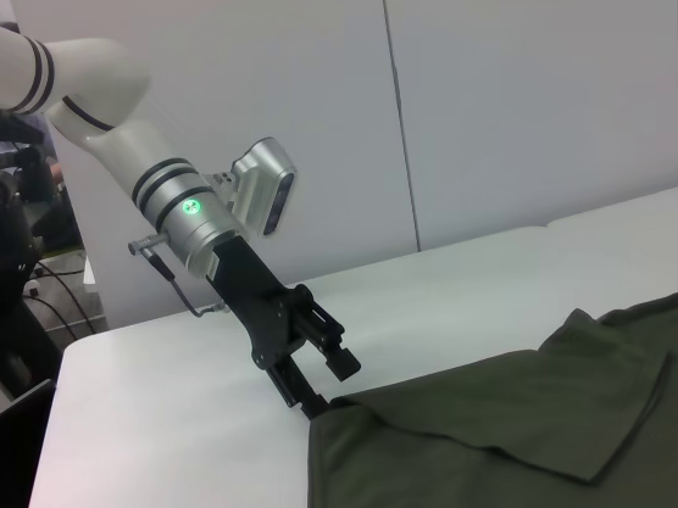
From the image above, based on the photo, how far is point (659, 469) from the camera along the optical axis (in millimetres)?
442

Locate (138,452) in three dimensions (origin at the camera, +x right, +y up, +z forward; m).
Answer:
(-0.158, -0.157, 0.584)

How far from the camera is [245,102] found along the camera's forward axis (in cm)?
86.1

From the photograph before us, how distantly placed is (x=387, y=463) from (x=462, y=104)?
1.788 feet

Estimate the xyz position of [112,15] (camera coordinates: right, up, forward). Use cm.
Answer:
(-24.0, 25.4, 80.3)

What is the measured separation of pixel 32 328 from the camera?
1891 mm

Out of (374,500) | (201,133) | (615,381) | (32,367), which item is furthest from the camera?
(32,367)

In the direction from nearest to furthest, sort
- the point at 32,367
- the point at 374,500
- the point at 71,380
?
the point at 374,500 → the point at 71,380 → the point at 32,367

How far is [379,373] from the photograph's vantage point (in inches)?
25.14

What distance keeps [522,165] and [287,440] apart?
0.551 meters

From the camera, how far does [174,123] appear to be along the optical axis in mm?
853

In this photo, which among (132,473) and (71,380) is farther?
(71,380)

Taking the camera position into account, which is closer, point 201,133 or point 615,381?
point 615,381

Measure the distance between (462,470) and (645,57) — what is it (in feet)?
2.270

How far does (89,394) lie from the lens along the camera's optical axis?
0.707 meters

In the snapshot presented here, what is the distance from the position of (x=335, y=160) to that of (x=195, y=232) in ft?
1.266

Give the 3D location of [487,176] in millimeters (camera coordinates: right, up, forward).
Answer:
(191, 101, 955)

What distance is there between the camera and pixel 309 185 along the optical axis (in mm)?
909

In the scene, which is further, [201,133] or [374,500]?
[201,133]

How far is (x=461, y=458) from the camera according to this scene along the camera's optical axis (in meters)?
0.488

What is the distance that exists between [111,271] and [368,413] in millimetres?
460

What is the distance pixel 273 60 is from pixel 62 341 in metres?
1.507

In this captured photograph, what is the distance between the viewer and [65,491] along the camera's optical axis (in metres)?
0.548
